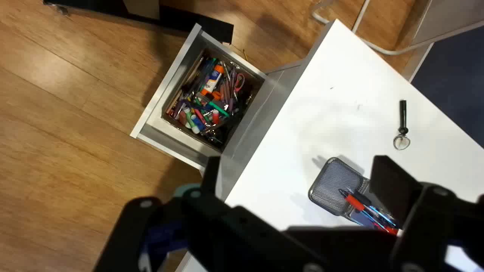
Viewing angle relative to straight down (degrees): 16
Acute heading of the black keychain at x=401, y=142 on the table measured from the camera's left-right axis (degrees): 89
